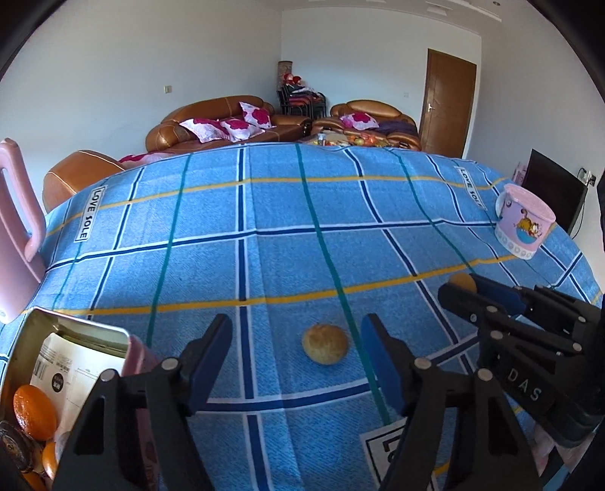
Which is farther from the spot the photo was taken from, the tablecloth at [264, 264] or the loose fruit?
The tablecloth

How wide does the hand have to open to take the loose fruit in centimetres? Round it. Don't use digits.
Three centimetres

